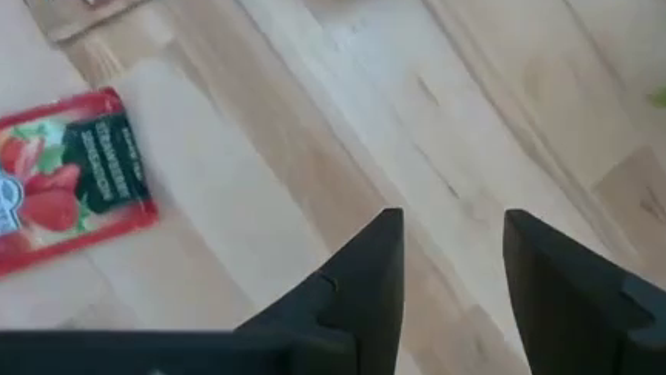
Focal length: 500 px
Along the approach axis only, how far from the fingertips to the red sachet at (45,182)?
10.4 cm
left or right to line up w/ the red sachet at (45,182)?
left
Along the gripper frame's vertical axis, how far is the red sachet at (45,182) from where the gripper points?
down 3.9 cm
